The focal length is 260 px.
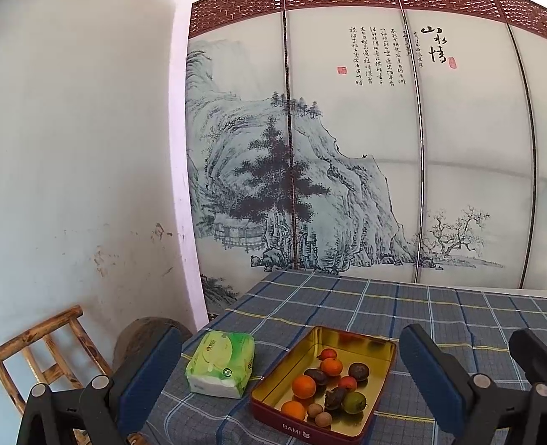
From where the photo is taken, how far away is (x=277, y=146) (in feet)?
3.252

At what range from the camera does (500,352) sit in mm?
348

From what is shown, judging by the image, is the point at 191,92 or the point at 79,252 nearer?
the point at 79,252

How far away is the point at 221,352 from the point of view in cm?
40.8

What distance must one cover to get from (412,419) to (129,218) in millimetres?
1111

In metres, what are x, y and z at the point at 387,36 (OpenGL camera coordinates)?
(0.429, 0.761, -0.769)

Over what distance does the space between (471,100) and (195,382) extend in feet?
3.900

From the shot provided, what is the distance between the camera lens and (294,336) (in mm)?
551

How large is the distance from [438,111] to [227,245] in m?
1.041

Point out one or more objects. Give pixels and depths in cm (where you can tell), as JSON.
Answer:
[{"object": "painted folding screen", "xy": [376, 154], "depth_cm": 87.9}, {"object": "wooden stool", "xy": [40, 357]}, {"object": "round stump", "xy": [141, 336], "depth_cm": 89.2}, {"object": "blue checked cloth", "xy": [439, 314], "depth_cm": 55.8}]

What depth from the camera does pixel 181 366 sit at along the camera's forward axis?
0.445 metres

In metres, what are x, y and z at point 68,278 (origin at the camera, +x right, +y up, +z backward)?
(-0.728, -0.170, -0.690)

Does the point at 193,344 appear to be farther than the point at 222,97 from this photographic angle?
No

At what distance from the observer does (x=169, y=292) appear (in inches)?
45.24

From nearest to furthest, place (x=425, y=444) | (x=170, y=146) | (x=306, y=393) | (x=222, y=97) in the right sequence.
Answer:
(x=425, y=444) < (x=306, y=393) < (x=222, y=97) < (x=170, y=146)

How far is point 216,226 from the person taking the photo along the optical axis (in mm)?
1152

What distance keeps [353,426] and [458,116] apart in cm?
101.2

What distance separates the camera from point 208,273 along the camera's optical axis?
1.219 metres
